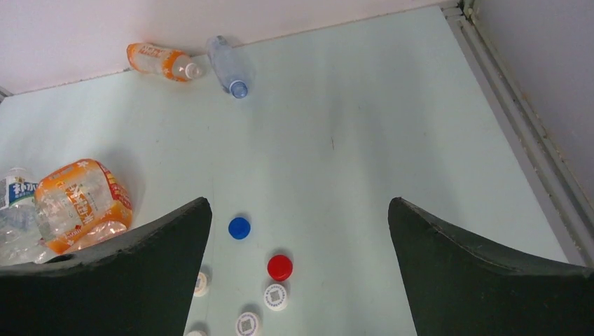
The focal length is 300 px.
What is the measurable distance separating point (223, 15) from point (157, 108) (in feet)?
0.80

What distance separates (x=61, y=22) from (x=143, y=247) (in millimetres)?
810

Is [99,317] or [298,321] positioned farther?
[298,321]

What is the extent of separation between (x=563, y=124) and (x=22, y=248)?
0.83m

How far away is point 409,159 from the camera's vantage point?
1.435 ft

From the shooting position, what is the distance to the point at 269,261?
15.40 inches

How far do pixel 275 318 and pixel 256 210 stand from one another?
150mm

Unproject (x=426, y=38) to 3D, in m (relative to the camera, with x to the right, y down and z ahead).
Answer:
(0.241, -0.248, 0.570)

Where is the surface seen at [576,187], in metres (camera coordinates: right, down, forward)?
(0.359, 0.025, 0.388)

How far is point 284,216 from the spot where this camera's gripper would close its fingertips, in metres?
0.29

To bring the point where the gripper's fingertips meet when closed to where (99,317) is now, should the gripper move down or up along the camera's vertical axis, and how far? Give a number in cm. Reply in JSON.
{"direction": "down", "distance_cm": 1.7}

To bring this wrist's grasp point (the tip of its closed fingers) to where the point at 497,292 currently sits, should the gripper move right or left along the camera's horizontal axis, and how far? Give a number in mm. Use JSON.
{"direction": "right", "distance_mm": 44}

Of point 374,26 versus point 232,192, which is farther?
point 374,26

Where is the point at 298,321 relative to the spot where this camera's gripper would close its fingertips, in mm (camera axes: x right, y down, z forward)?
(0, 163, 204)

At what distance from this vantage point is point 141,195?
508 mm

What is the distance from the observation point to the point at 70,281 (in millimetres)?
61

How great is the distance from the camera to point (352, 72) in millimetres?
559

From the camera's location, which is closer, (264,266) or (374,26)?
(264,266)

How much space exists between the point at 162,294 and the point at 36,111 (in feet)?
2.90

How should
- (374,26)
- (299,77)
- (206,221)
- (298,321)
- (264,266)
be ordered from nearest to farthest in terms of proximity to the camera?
1. (206,221)
2. (298,321)
3. (264,266)
4. (299,77)
5. (374,26)

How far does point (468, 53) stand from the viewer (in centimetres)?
53.4

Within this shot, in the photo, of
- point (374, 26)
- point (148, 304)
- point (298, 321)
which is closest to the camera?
point (148, 304)

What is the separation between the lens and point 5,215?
0.47m

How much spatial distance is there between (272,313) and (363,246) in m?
0.14

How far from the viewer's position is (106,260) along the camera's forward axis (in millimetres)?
76

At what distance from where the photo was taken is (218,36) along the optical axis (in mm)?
624

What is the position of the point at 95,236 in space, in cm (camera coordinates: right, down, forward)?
(-29.9, 10.0, 43.7)
